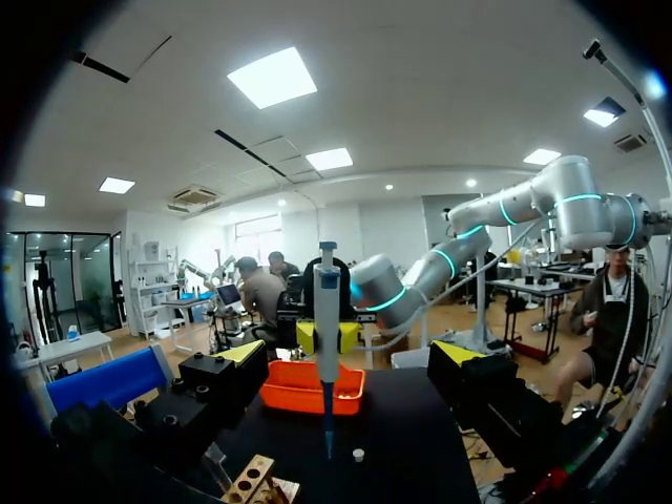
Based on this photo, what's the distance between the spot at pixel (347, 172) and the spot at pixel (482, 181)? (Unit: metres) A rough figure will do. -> Just about 2.91m.
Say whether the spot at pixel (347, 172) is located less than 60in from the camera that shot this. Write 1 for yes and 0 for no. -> 0
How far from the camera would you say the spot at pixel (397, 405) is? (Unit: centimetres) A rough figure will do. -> It's 49cm away.
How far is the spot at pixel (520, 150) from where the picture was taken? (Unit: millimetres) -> The camera is 2449mm from the spot at pixel (520, 150).
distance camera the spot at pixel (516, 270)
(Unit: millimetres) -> Close to 3873mm.
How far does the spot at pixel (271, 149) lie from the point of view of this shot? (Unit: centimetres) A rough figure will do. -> That's 251cm.
